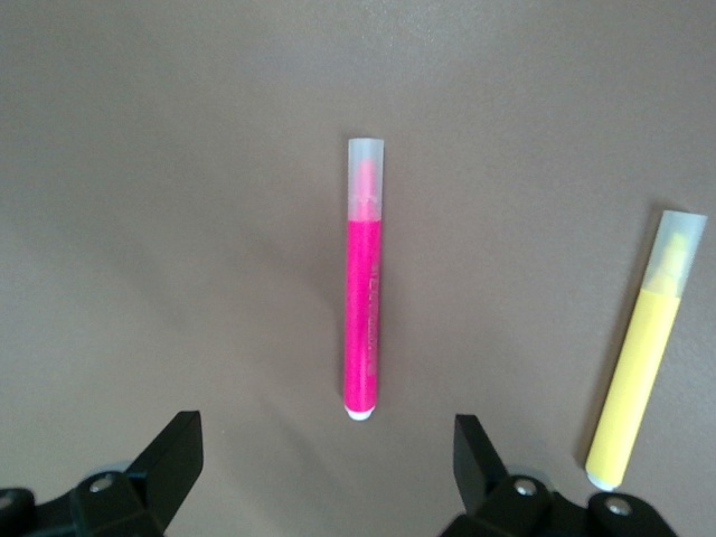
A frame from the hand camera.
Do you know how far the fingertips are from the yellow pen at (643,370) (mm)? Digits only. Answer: 139
